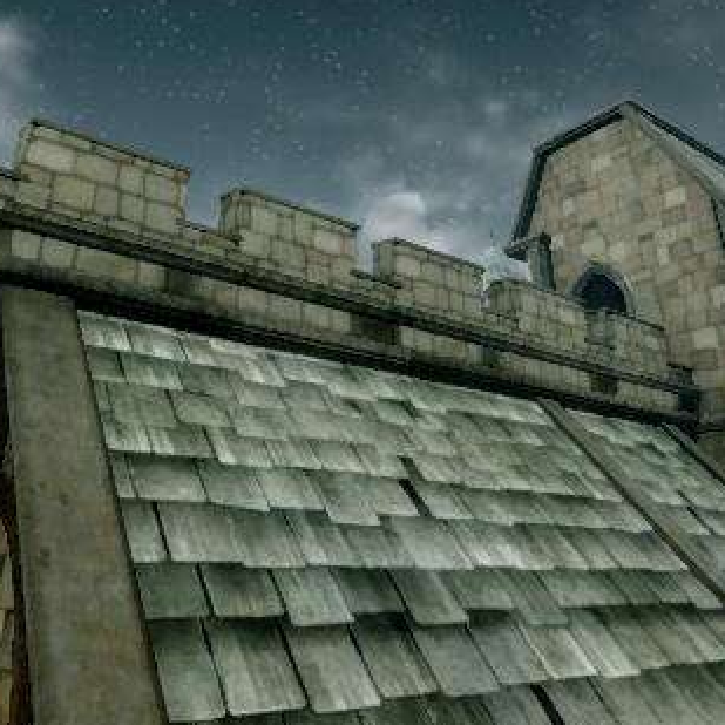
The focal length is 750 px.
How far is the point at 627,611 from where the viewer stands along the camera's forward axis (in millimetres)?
9929

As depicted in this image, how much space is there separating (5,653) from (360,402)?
5.43 metres

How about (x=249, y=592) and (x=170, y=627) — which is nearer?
(x=170, y=627)

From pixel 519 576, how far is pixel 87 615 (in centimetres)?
522

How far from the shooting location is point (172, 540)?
6906 millimetres

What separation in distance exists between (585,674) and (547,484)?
3492 mm

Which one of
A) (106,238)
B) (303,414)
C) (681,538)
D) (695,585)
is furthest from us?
(681,538)

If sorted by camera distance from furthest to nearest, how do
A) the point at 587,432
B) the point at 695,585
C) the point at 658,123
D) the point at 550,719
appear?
the point at 658,123 → the point at 587,432 → the point at 695,585 → the point at 550,719

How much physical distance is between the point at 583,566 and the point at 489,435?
2.45 meters

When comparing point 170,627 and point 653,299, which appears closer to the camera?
point 170,627

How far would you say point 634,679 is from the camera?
885 cm

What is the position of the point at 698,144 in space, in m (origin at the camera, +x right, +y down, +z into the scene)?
(9.93, -6.51, 21.70)

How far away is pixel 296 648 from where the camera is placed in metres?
6.71

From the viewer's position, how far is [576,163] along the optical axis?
2115 centimetres

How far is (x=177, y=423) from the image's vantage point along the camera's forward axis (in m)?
8.25

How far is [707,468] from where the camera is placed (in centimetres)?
1593

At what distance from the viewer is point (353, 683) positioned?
674cm

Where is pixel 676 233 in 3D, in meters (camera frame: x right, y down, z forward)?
(7.75, -3.27, 18.53)

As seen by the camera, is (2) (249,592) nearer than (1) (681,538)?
Yes

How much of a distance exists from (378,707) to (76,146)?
23.1ft

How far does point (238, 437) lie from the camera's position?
28.3ft

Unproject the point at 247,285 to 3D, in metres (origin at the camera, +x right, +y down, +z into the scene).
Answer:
(-1.60, -1.11, 10.32)

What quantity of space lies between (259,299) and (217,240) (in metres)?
1.01
